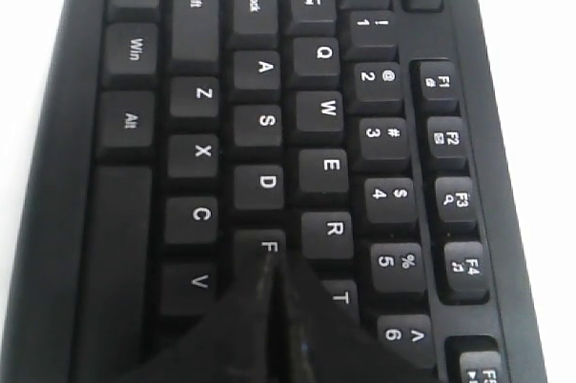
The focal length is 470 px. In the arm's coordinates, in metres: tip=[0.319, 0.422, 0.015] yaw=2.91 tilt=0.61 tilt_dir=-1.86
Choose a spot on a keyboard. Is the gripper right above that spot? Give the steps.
Keyboard: pixel (236, 112)
Going straight down, the gripper lands at: (274, 310)
Error right in the image ≈ -0.012 m
Error up in the image ≈ 0.058 m
Image right, in the arm's axes = (cos(yaw), sin(yaw)) = (cos(2.91), sin(2.91)) = (-0.973, 0.230)
Image up, in the arm's axes = (-sin(yaw), cos(yaw)) = (-0.230, -0.973)
Move = error right · image right + error up · image up = -0.012 · (-0.973, 0.230) + 0.058 · (-0.230, -0.973) = (-0.002, -0.059) m
Target = tip + move = (0.319, 0.422) + (-0.002, -0.059) = (0.317, 0.363) m
Distance to move = √((-0.002)² + (-0.059)²) = 0.059 m
Lined up (within 0.02 m)? 0.059 ≥ 0.02, so no
